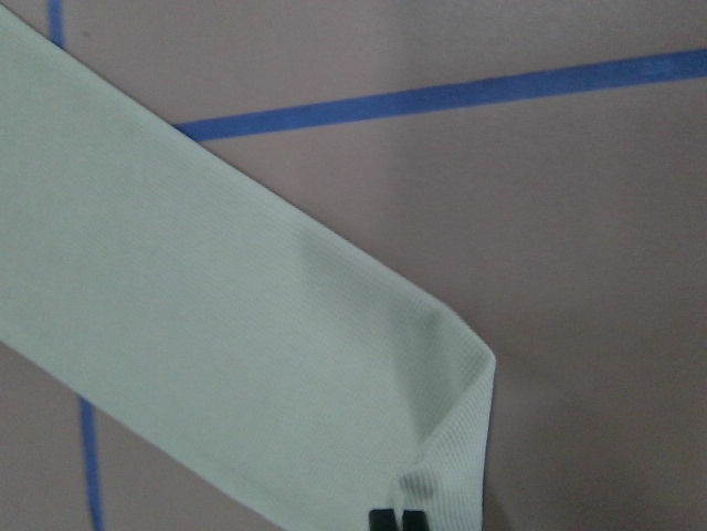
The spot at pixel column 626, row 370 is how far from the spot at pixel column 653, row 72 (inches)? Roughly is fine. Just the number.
5
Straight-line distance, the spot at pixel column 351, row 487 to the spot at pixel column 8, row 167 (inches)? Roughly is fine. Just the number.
10
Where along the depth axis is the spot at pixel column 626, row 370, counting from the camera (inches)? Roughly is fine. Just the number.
8
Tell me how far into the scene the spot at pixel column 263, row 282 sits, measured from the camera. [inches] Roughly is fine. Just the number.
10
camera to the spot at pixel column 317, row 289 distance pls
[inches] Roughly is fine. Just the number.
9
